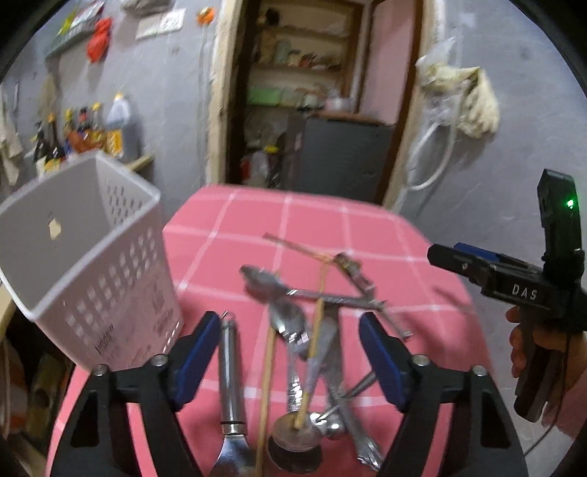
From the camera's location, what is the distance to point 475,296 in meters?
0.527

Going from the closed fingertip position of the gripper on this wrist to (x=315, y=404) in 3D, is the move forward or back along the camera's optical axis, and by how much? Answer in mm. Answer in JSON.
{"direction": "forward", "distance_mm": 26}

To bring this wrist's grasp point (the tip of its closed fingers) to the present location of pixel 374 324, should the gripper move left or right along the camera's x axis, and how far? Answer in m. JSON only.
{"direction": "right", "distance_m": 0.039}

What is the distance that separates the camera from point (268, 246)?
12.50 inches

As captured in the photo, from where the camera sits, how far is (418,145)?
58.1 centimetres

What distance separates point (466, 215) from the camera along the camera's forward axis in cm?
57.7

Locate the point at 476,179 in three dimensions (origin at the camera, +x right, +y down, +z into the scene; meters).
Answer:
(0.606, -0.247, 0.514)

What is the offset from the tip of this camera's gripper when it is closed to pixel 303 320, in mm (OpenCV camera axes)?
(13, 29, 86)

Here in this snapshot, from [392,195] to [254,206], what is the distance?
697 millimetres

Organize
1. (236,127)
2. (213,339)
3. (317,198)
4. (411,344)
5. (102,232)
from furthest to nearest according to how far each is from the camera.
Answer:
(236,127)
(317,198)
(411,344)
(102,232)
(213,339)

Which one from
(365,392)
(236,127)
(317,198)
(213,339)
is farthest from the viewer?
(236,127)

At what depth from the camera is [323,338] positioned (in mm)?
208

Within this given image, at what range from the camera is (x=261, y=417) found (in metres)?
0.140

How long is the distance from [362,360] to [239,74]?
1.636 metres

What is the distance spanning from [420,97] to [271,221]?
0.761 m

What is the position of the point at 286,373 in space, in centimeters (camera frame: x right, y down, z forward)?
(-0.3, 10.4, 17.9)

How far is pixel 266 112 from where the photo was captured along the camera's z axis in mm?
1654

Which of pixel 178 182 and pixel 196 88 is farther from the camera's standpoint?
pixel 178 182

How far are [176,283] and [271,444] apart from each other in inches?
8.08

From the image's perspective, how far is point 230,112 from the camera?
69.9cm

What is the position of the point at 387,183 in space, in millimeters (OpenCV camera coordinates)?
(412, -306, 864)

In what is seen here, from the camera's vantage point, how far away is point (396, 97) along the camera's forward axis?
0.959 meters

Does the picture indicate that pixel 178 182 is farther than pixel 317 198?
Yes

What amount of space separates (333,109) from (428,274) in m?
1.294

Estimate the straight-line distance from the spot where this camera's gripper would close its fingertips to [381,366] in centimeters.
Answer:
6.6

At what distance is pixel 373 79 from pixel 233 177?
4.167 ft

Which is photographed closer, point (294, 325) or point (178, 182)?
point (294, 325)
